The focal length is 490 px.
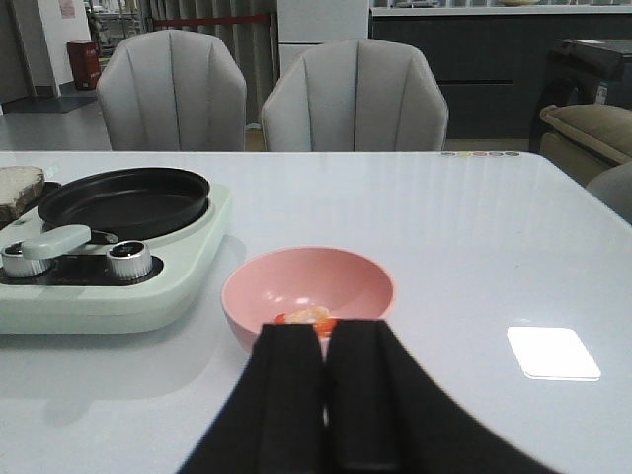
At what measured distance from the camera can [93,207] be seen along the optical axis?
524mm

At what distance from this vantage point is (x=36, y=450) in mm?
310

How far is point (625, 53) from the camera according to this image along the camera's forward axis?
5.317 ft

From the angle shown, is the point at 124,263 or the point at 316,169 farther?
the point at 316,169

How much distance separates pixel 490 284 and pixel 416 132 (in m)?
0.827

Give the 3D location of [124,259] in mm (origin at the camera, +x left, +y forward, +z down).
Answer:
(145, 376, 26)

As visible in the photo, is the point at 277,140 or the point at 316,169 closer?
the point at 316,169

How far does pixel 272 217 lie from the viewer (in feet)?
2.087

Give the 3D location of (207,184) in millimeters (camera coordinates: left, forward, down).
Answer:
(113, 521, -45)

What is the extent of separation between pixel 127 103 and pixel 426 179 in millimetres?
1264

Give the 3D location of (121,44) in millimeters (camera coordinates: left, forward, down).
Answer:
(655, 1679, -619)

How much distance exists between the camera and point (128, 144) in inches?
66.65

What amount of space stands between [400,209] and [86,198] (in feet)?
1.264

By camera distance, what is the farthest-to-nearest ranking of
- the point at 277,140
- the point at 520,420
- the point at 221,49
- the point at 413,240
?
1. the point at 221,49
2. the point at 277,140
3. the point at 413,240
4. the point at 520,420

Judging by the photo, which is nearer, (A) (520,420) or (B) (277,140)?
(A) (520,420)

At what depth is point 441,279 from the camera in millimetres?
487

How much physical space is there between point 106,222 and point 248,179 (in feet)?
1.026

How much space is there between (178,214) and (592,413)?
0.364 m

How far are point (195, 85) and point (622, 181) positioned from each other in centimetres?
142.7

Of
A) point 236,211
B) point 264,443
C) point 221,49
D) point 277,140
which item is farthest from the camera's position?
point 221,49

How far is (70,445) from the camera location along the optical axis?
1.029ft

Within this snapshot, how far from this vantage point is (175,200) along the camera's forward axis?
0.540 metres

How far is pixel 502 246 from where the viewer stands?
1.815 feet
